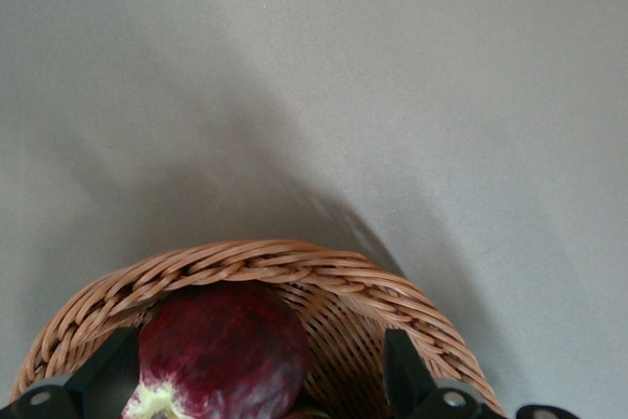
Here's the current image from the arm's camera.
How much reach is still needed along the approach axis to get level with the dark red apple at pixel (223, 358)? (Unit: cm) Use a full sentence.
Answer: Moving straight along its axis, the tool tip reaches the level of the dark red apple at pixel (223, 358) after 1.0 centimetres.
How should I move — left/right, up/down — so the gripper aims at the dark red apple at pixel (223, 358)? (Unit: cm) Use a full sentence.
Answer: For the TCP to aim directly at the dark red apple at pixel (223, 358), the required in-plane correction is 1.7 centimetres to the left and 0.7 centimetres down.
